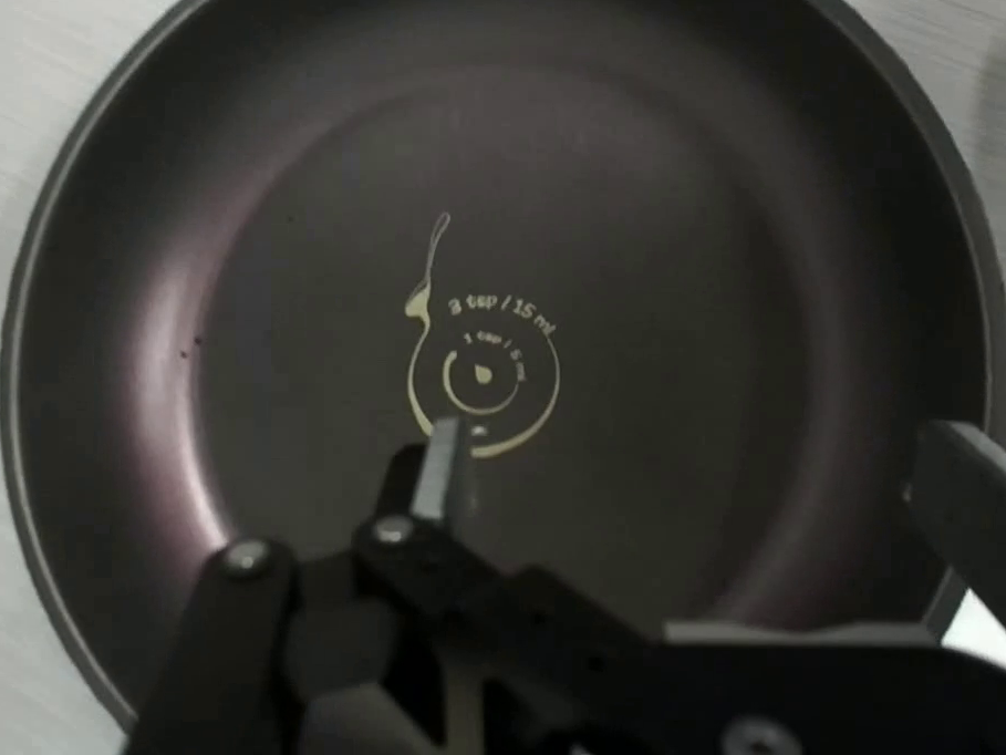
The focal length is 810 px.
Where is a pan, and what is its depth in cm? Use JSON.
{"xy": [549, 197], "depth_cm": 30.5}
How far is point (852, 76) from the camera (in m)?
0.247
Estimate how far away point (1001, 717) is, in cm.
8.0
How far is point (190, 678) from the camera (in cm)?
8.7
